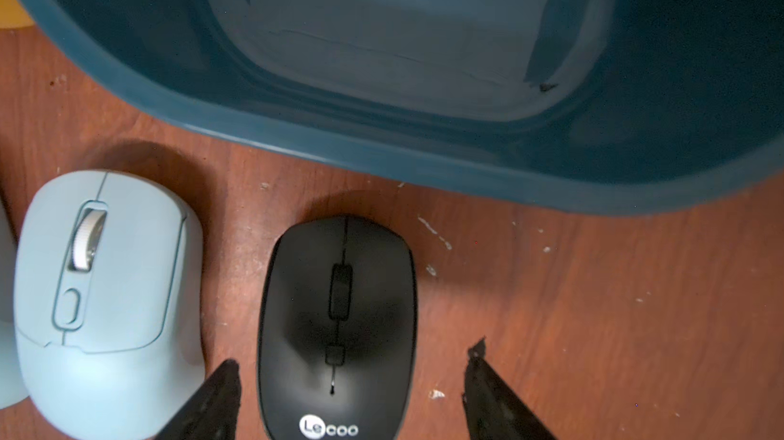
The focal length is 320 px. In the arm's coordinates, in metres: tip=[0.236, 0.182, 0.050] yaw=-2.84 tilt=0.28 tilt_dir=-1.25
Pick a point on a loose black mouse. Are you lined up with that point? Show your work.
Loose black mouse: pixel (339, 290)
Where the gripper would land: (362, 348)
Offset right in the image ≈ -0.008 m
Offset up in the image ≈ 0.018 m
Image right, in the arm's axes = (cos(yaw), sin(yaw)) = (cos(-2.84), sin(-2.84)) = (-0.955, -0.297)
Image up, in the arm's axes = (-sin(yaw), cos(yaw)) = (0.297, -0.955)
Move = offset right × image right + offset up × image up = -0.008 × (-0.955, -0.297) + 0.018 × (0.297, -0.955) = (0.013, -0.015) m
Goal = tip + move = (0.236, 0.182) + (0.013, -0.015) = (0.249, 0.167) m
Length of the move = √(0.013² + (-0.015)²) = 0.01985 m
Lined up (within 0.02 m)? 0.01985 < 0.02, so yes
